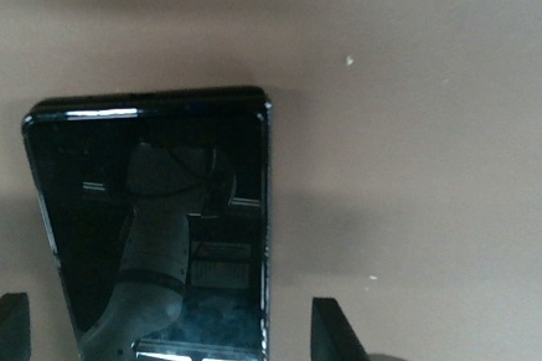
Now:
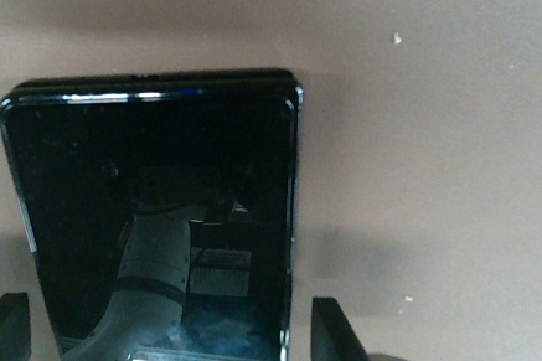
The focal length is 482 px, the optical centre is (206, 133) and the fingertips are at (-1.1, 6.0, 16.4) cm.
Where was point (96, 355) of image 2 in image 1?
[101, 344]
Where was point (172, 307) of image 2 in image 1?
[172, 298]
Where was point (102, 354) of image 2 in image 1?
[107, 343]
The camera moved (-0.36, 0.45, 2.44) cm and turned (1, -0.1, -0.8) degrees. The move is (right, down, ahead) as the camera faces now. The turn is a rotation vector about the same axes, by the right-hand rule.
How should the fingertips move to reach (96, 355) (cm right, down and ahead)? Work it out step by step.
In image 1: (101, 344)
Lens distortion: small
Corrected for the turn = (101, 344) rotated by (-1, 0.1, 0.8) degrees = (98, 353)
Parallax in x = 98 - 96 = 2 px, too small to triangulate
Estimated depth ≈ 14.8 cm
Right of the camera = (x - centre x) × depth / focal length = (96 - 206) × 14.8 / 482 = -3.4 cm
Down from the camera = (y - centre y) × depth / focal length = (355 - 133) × 14.8 / 482 = 6.8 cm
Offset = (right, down, depth) - fingertips = (-3.4, 6.8, 14.8) - (-1.1, 6.0, 16.4) = (-2.3, 0.8, -1.6) cm
If I closed now, would that point be between the fingertips? maybe
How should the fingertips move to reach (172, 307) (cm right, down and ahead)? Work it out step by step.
In image 1: (172, 298)
Lens distortion: small
Corrected for the turn = (172, 298) rotated by (-1, 0.1, 0.8) degrees = (170, 307)
Parallax in x = 170 - 172 = -2 px, too small to triangulate
Estimated depth ≈ 13.8 cm
Right of the camera = (x - centre x) × depth / focal length = (172 - 206) × 13.8 / 482 = -1.0 cm
Down from the camera = (y - centre y) × depth / focal length = (307 - 133) × 13.8 / 482 = 5.0 cm
Offset = (right, down, depth) - fingertips = (-1.0, 5.0, 13.8) - (-1.1, 6.0, 16.4) = (0.1, -1.0, -2.6) cm
If I closed now, would that point be between the fingertips? maybe
